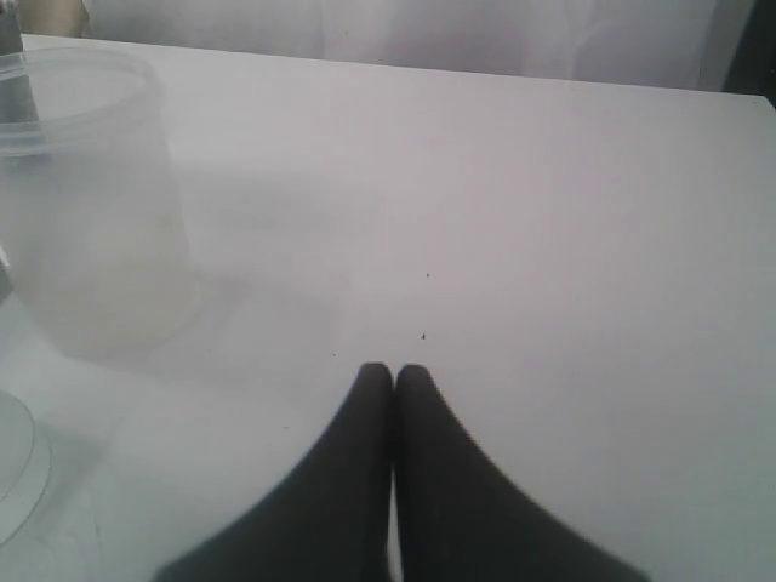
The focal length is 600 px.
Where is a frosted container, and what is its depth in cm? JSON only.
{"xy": [90, 206], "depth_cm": 26.2}
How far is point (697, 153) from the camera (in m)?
0.550
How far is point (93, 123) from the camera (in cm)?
24.6
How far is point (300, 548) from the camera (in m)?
0.060
